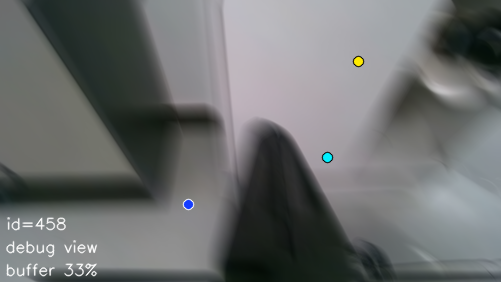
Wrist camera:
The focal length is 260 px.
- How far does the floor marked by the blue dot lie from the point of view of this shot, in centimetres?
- approximately 63.2 cm
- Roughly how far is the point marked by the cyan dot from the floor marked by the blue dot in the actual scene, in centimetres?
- approximately 35.4 cm
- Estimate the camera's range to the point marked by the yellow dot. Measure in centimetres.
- approximately 33.0 cm
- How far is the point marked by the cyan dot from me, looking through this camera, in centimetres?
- approximately 49.0 cm
